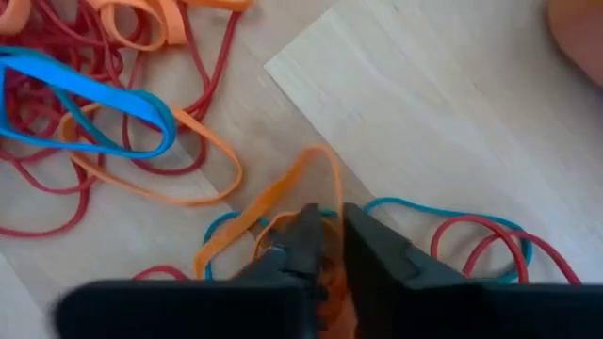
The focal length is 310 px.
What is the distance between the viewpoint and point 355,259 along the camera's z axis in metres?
0.087

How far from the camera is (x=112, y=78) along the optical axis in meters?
0.125

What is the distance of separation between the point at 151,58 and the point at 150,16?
17 millimetres

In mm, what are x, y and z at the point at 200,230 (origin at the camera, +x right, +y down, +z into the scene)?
(-43, 26, 129)

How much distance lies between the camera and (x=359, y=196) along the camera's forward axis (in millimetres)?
123

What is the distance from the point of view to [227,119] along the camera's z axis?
129 mm

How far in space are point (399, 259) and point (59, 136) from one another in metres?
0.142

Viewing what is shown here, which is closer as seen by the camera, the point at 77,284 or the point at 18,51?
the point at 18,51

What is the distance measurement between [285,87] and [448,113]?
6.7 cm

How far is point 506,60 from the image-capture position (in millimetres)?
120

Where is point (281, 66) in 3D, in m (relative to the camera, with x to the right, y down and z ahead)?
(-0.008, -0.043, 0.127)

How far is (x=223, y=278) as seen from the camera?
0.416 ft

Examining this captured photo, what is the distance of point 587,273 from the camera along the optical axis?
0.116 m

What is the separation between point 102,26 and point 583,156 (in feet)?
0.648

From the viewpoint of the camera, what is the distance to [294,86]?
126 mm

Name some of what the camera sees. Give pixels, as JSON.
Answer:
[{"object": "orange rubber band", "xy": [282, 192]}]
